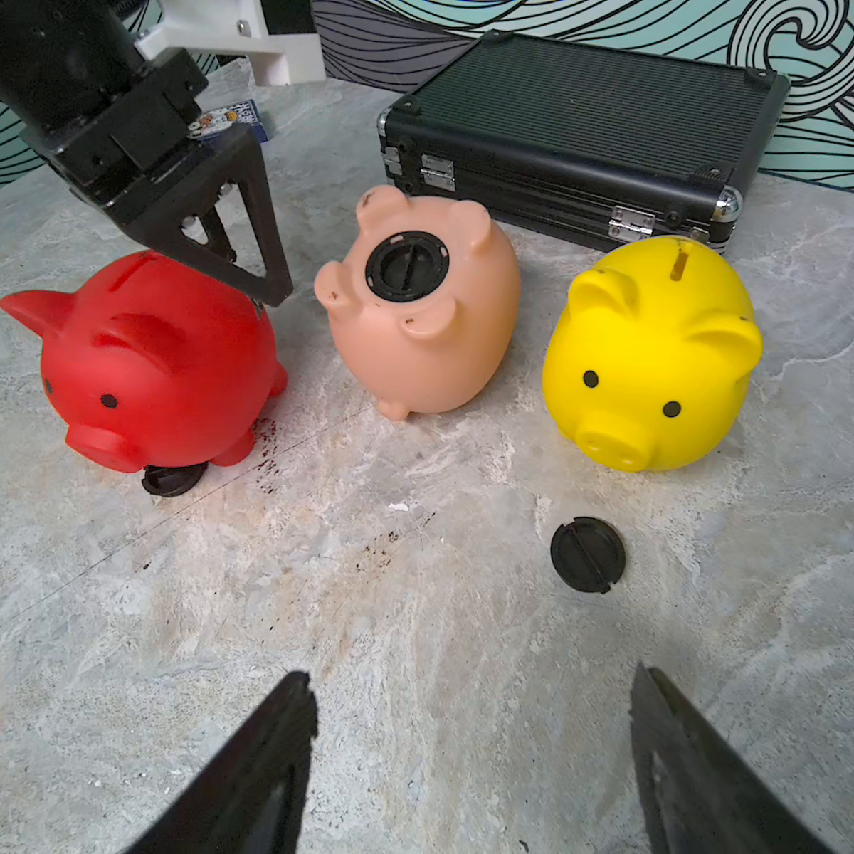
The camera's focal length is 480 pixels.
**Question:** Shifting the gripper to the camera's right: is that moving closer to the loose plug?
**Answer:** Yes

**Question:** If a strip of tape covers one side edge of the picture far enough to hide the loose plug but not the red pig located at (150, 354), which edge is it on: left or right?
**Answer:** Right

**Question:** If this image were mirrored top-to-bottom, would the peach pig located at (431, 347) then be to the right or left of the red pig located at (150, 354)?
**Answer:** Right

